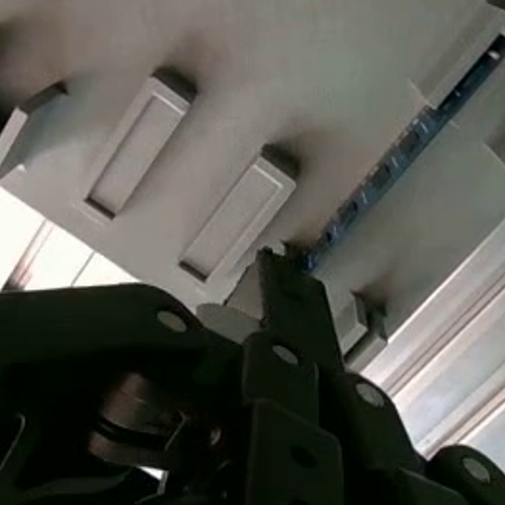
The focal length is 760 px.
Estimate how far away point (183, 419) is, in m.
0.12
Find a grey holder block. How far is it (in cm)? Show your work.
Position in the image: (160, 104)
Opposite edges: (90, 216), (178, 78)
Apparent size = √((178 - 90)² + (216 - 78)²) = 164 px
Real size ≈ 6.0 cm
Distance = focal length × real size / apparent size = 760 × 6.0 / 164 = 27.8 cm
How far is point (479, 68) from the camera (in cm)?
24.2
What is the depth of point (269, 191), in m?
0.28
